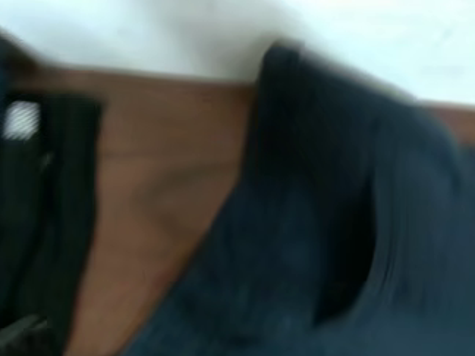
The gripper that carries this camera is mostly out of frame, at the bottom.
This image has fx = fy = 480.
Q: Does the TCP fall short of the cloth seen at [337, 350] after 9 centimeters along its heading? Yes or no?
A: Yes
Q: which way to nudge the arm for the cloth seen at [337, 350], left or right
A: Right
